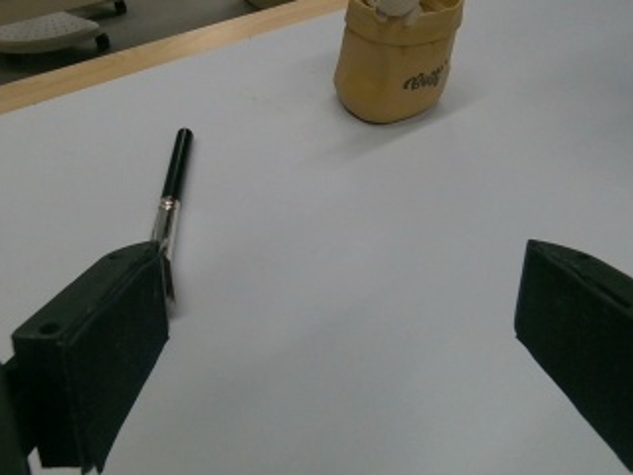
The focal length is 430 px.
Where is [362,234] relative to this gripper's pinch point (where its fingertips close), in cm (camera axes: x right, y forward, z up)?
(2.2, 13.8, 0.9)

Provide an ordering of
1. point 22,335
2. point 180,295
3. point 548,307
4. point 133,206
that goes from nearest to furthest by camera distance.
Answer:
point 22,335 < point 548,307 < point 180,295 < point 133,206

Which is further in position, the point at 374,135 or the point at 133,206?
the point at 374,135

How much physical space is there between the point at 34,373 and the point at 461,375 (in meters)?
0.18

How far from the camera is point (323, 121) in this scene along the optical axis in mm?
325

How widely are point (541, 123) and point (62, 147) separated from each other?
0.35 metres

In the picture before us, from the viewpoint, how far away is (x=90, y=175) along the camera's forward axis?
28.4 centimetres

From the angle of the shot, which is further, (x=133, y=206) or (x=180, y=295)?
(x=133, y=206)

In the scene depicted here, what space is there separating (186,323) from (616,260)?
0.766 ft

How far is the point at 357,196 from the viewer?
10.73 inches

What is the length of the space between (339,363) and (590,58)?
0.37m

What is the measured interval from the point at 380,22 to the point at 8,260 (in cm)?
26.3

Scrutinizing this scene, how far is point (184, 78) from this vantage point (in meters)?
0.36

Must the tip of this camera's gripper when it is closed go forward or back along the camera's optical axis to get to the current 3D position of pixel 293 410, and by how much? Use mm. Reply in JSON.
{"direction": "forward", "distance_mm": 71}

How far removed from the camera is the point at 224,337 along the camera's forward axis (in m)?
0.21

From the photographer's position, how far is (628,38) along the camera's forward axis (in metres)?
0.42

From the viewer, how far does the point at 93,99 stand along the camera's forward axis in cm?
34.3

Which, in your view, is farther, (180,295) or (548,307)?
(180,295)

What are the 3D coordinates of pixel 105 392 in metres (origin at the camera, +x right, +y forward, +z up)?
(-0.035, 0.070, -0.026)

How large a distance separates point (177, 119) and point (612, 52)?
0.39 meters

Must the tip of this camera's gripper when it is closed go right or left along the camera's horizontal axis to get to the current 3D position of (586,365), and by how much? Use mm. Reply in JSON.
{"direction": "right", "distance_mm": 44}

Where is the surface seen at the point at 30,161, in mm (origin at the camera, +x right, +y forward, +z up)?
(-201, 292, 54)

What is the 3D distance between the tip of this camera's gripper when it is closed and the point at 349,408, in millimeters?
99

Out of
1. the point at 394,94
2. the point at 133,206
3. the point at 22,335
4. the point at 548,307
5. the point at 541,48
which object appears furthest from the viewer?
the point at 541,48

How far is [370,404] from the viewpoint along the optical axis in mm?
188

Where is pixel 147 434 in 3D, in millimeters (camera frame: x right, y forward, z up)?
(-72, 177, -83)

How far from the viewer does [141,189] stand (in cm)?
27.6
